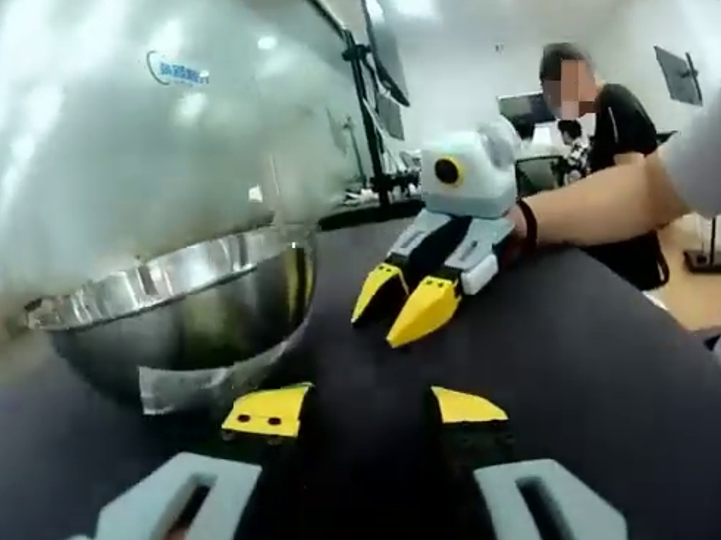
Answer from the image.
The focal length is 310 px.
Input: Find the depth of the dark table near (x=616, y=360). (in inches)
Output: around 5.2 inches
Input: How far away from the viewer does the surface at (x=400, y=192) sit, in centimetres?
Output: around 125.0 centimetres
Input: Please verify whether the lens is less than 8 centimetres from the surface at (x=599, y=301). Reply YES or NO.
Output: NO
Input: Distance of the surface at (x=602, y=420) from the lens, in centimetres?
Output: around 10.0 centimetres
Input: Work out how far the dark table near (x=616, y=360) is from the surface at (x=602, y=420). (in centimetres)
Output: around 5.3 centimetres
